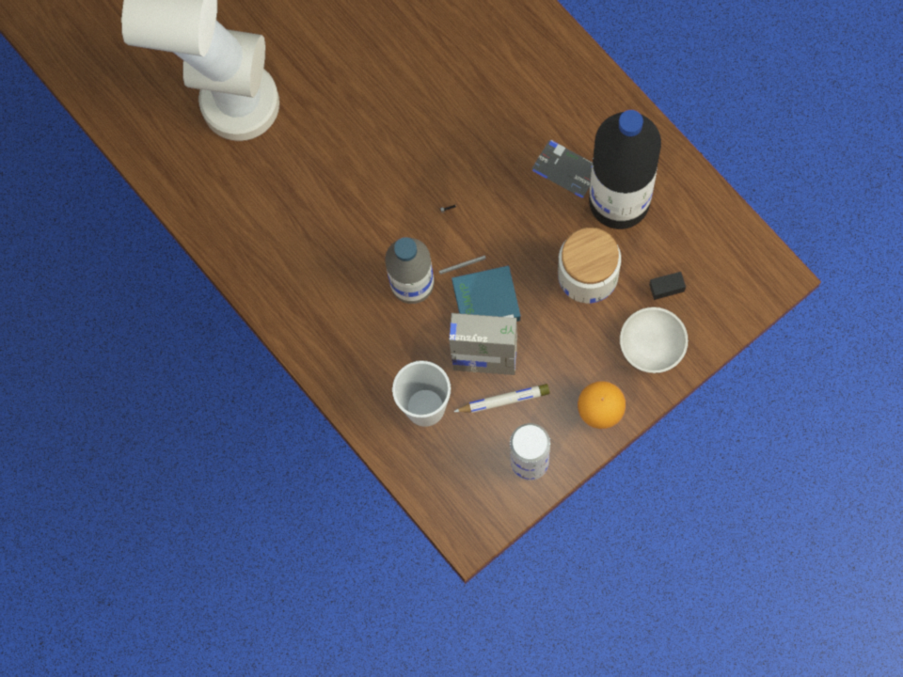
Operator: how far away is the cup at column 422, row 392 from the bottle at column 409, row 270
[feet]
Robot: 0.6
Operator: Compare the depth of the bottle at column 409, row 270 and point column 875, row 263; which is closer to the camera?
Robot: bottle at column 409, row 270
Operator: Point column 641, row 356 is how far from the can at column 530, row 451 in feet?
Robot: 0.9
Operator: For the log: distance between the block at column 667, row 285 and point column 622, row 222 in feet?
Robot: 0.4
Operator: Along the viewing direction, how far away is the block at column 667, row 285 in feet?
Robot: 9.0
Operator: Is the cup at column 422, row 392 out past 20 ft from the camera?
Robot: no
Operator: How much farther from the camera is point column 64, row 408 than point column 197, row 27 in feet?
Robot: 4.0
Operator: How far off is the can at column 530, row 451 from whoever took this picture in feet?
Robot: 8.5
